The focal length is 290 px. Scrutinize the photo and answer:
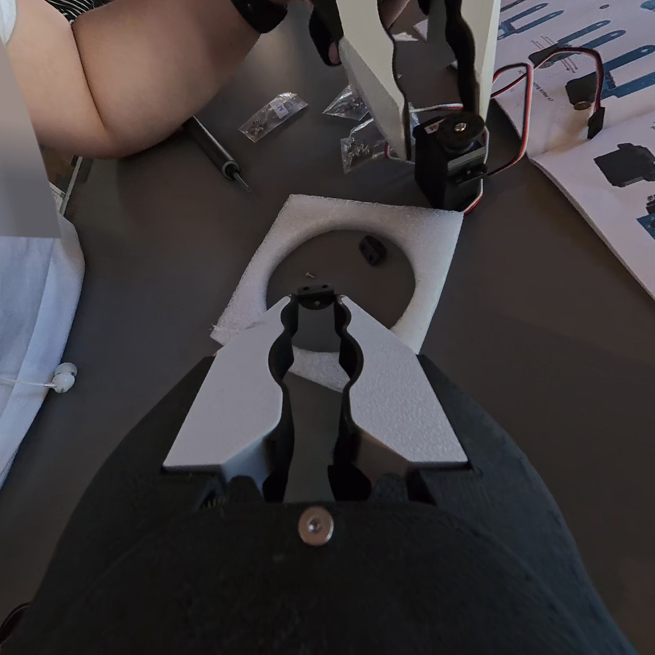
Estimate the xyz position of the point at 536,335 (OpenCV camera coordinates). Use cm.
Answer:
(9.9, 0.4, 14.1)

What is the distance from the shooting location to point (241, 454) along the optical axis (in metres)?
0.065

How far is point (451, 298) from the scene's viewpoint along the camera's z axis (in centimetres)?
15.9

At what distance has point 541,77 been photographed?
0.188 m

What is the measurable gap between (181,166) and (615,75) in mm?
334

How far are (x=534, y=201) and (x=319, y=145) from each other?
164 mm

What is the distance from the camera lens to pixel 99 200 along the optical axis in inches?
11.79

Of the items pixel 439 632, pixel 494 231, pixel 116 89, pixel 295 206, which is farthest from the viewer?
pixel 116 89

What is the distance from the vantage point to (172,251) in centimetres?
23.6

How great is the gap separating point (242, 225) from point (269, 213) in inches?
0.92

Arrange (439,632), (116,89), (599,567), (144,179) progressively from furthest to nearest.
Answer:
1. (144,179)
2. (116,89)
3. (599,567)
4. (439,632)

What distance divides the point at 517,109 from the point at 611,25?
0.278 ft

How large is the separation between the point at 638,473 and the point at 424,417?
10.5 centimetres

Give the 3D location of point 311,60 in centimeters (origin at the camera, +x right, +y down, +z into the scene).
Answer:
(-1.7, -27.5, 29.4)

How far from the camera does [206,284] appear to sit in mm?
212

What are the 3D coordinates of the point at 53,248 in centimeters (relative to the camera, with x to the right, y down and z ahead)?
(-22.5, -6.5, 23.1)

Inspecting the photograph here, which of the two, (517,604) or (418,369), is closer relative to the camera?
(517,604)

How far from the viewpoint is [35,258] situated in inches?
8.37

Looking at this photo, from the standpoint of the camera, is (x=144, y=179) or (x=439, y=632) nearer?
(x=439, y=632)

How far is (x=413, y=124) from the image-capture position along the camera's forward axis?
0.211m

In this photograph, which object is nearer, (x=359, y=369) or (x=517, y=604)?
(x=517, y=604)

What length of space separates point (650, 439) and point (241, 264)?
228 mm

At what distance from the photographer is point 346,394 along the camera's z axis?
0.082m
